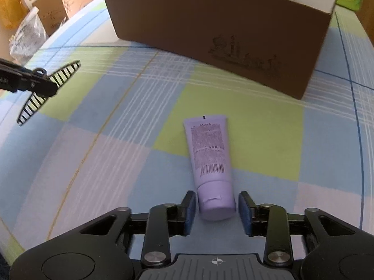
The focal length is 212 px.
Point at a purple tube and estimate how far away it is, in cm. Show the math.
Position in the image: (211, 156)
Edge pixels: (192, 170), (230, 166)
Size in the image = √((230 - 192)² + (170 - 166)²) = 38 px
Actual size ≈ 2.8 cm
Distance from the camera = focal length × actual size / size in the image = 212 × 2.8 / 38 = 15.6 cm
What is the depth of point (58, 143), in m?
0.223
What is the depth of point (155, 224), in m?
0.077
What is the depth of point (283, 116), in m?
0.230
